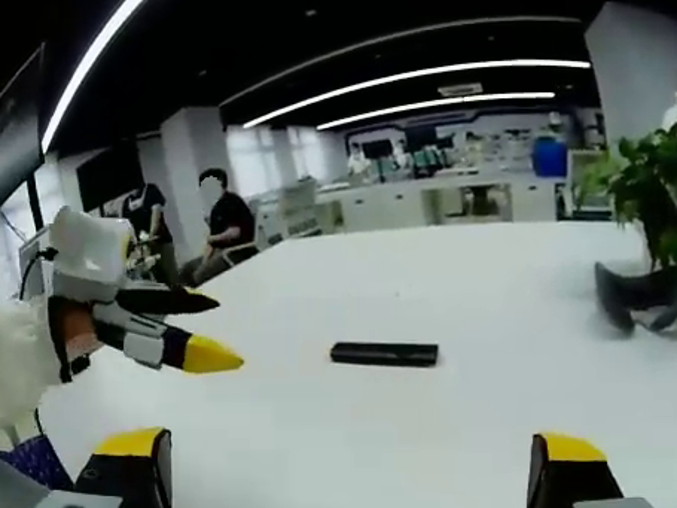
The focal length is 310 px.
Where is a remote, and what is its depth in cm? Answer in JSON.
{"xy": [383, 352], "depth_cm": 41.2}
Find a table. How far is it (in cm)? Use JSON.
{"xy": [360, 289], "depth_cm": 66.2}
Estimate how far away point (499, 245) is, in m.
0.757
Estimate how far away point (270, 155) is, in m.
4.419
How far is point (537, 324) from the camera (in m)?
0.404
